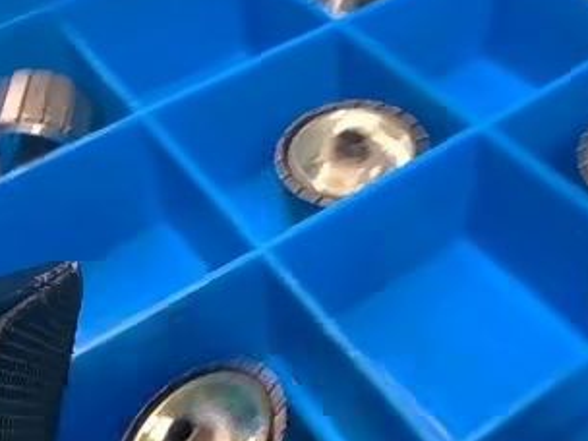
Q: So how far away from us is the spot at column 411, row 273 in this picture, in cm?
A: 18.5cm
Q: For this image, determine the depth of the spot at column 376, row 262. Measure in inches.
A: 6.8in
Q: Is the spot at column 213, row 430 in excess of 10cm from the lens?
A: yep
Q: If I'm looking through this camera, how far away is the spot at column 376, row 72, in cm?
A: 18.8cm
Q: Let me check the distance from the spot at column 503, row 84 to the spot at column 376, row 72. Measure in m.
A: 0.055m
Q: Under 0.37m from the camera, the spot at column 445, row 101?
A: yep
